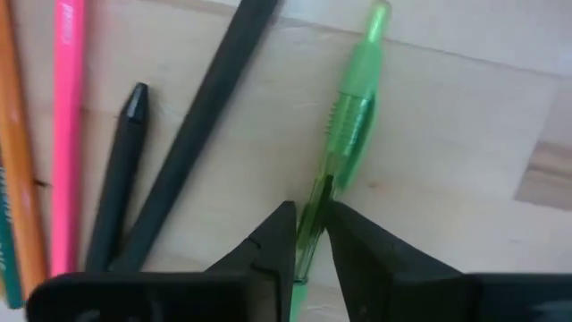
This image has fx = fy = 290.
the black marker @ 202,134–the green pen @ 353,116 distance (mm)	51
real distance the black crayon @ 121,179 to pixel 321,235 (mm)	75
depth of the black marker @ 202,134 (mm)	99
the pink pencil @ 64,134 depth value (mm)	100
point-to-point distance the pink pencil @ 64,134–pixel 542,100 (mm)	163
